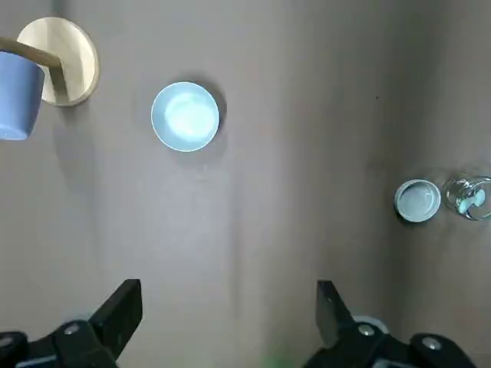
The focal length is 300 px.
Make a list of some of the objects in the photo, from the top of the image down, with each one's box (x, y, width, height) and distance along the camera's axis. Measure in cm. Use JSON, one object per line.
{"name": "wooden mug holder", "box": [0, 17, 100, 89], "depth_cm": 53.8}
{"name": "blue mug", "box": [0, 51, 44, 89], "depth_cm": 41.7}
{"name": "light blue bowl", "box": [151, 82, 68, 70], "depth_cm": 56.1}
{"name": "clear glass jar", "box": [442, 173, 49, 48], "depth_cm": 53.9}
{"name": "small white bowl", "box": [394, 179, 47, 43], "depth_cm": 58.6}

